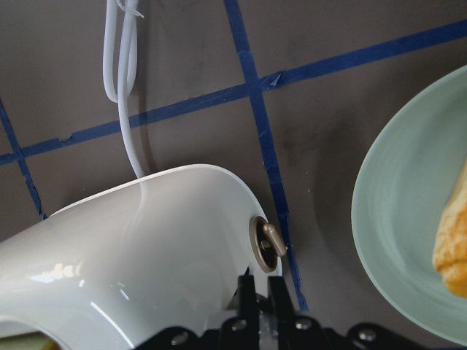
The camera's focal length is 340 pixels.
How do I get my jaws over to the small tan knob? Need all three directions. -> Looks like 0 in right, 0 in up and 3 in forward.
